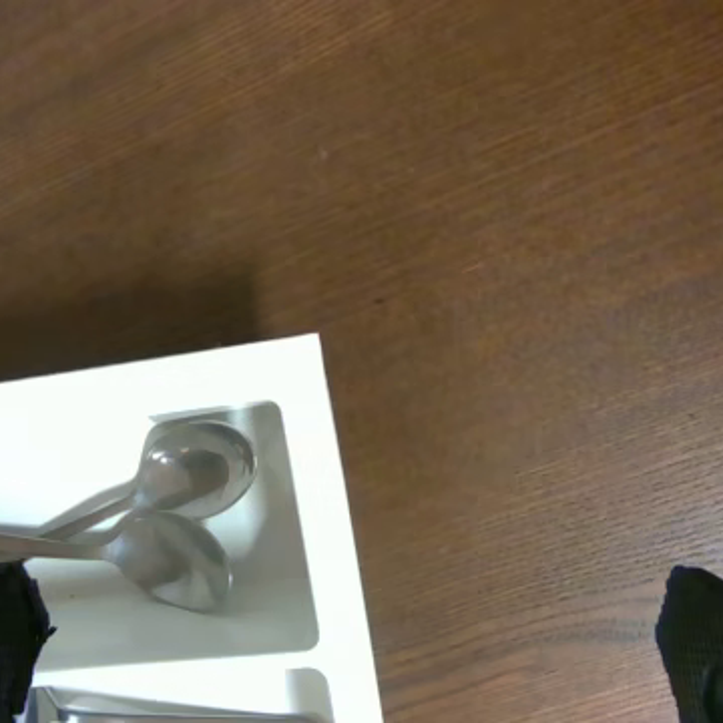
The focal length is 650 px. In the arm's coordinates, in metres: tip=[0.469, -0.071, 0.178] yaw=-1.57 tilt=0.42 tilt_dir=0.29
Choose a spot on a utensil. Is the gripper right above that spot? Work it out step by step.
Utensil: pixel (195, 474)
Where the gripper would land: (402, 430)
Error right in the image: about -0.085 m
Error up in the image: about -0.018 m
Image right, in the arm's axes = (cos(yaw), sin(yaw)) = (cos(-1.57), sin(-1.57)) = (0.001, -1.000)
Image up, in the arm's axes = (-sin(yaw), cos(yaw)) = (1.000, 0.001)
Move = error right * image right + error up * image up = -0.085 * (0.001, -1.000) + (-0.018) * (1.000, 0.001) = (-0.018, 0.085) m
Target = tip + move = (0.469, -0.071) + (-0.018, 0.085) = (0.451, 0.014) m
Distance to move = sqrt((-0.018)^2 + 0.085^2) = 0.087 m
Lined up (within 0.02 m)? 0.087 >= 0.02, so no
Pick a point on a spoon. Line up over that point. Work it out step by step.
Spoon: pixel (163, 551)
Where the gripper would land: (402, 430)
Error right in the image: about -0.100 m
Error up in the image: about -0.051 m
Image right, in the arm's axes = (cos(yaw), sin(yaw)) = (cos(-1.57), sin(-1.57)) = (0.001, -1.000)
Image up, in the arm's axes = (-sin(yaw), cos(yaw)) = (1.000, 0.001)
Move = error right * image right + error up * image up = -0.100 * (0.001, -1.000) + (-0.051) * (1.000, 0.001) = (-0.051, 0.100) m
Target = tip + move = (0.469, -0.071) + (-0.051, 0.100) = (0.418, 0.029) m
Distance to move = sqrt((-0.051)^2 + 0.100^2) = 0.112 m
Lined up already (within 0.02 m)? 0.112 >= 0.02, so no
